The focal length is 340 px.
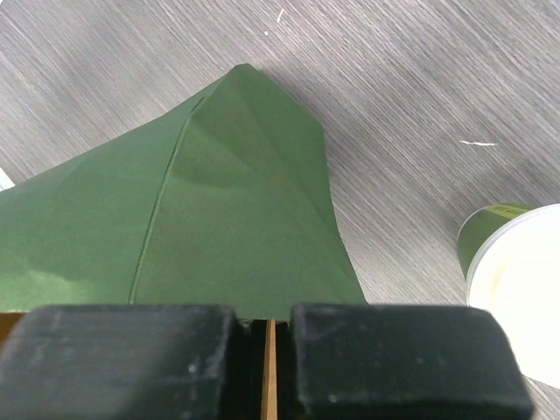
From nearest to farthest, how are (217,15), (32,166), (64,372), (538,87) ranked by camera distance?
(64,372)
(538,87)
(217,15)
(32,166)

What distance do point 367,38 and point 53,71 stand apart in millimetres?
314

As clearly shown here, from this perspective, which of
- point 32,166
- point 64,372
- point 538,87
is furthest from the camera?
point 32,166

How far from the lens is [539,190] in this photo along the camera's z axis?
248mm

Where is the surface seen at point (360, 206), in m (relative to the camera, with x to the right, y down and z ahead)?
(0.066, -0.002, 0.287)

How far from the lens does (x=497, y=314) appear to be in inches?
6.29

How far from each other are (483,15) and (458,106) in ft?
0.207

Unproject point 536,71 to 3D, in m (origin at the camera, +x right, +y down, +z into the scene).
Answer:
(0.179, -0.097, 0.237)

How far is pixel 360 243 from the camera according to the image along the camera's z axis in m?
0.291

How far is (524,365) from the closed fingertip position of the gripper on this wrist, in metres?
0.130

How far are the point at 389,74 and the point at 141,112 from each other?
0.753 feet

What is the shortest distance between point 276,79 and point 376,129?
0.095 metres

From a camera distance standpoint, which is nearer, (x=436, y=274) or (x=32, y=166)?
(x=436, y=274)

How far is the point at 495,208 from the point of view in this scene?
22.5 cm

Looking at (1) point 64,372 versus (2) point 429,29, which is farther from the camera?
(2) point 429,29

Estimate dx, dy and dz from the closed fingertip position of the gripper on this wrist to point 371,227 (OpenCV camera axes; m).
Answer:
(0.078, -0.003, 0.138)

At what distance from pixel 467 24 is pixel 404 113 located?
0.073m

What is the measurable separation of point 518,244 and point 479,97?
140mm

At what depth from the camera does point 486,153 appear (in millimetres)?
254

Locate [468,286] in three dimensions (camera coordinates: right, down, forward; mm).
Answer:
(95, 39, 173)

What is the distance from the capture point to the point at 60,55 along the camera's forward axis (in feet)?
1.133

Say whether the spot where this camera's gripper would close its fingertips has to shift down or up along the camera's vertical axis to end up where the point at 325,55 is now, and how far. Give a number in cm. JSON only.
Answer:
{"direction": "up", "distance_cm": 14.2}

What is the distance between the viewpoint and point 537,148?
245 millimetres

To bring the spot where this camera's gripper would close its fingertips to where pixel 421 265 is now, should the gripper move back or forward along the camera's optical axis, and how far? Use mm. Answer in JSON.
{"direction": "forward", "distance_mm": 131}

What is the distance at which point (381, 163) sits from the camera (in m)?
0.276

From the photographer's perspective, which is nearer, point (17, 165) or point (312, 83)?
point (312, 83)

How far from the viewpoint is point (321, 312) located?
3.5cm
